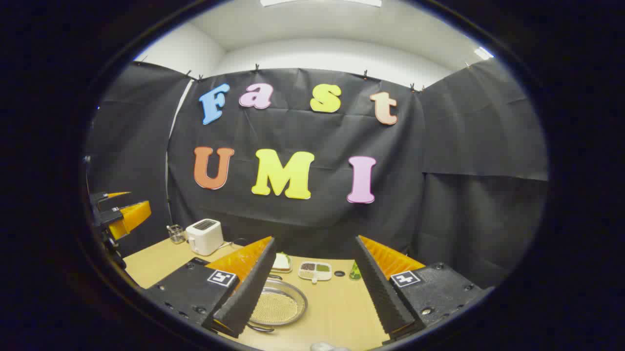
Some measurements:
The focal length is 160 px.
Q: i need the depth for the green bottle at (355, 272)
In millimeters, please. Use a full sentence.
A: The estimated depth of the green bottle at (355, 272) from the camera is 563 millimeters.
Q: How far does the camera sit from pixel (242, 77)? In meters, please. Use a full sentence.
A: The range from the camera to pixel (242, 77) is 0.941 meters.
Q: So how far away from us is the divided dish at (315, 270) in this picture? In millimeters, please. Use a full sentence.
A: In camera coordinates, the divided dish at (315, 270) has a depth of 647 millimeters.
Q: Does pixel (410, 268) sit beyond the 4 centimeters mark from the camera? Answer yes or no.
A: yes
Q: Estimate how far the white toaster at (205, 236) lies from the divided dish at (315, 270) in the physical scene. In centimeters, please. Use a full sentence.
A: The divided dish at (315, 270) and the white toaster at (205, 236) are 57.6 centimeters apart.
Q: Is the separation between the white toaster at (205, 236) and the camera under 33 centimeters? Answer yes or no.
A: no
